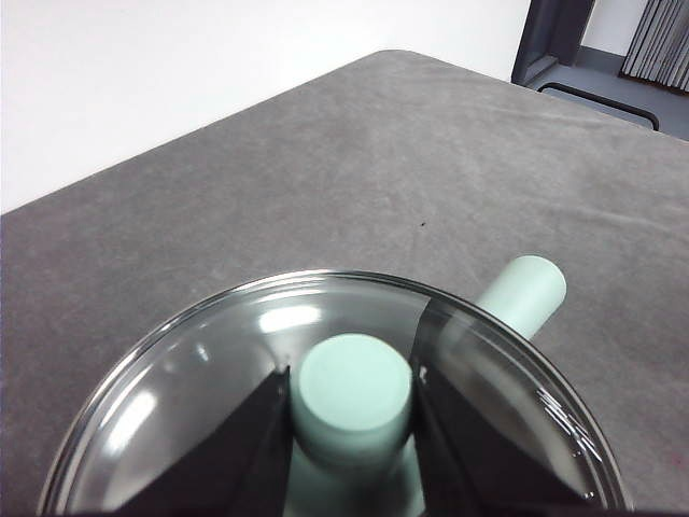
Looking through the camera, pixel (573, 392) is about 0.16 m away.
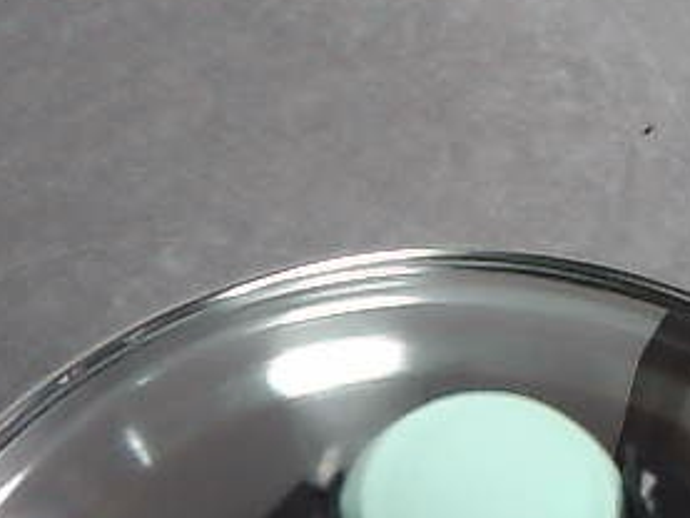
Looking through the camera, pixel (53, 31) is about 0.51 m away.
